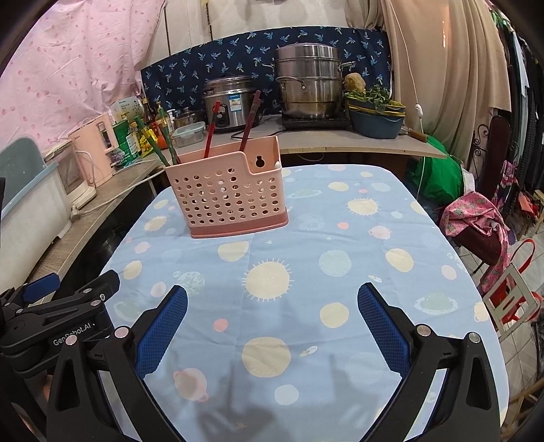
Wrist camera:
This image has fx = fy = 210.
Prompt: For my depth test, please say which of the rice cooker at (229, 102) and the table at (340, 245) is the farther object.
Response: the rice cooker

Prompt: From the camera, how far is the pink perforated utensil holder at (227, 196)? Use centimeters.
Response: 33.0 centimeters

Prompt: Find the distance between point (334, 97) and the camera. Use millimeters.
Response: 695 millimeters

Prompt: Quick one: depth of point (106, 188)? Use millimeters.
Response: 519 millimeters

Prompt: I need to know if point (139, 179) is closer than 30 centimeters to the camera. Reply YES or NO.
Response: NO

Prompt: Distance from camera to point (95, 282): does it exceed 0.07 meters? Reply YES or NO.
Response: YES

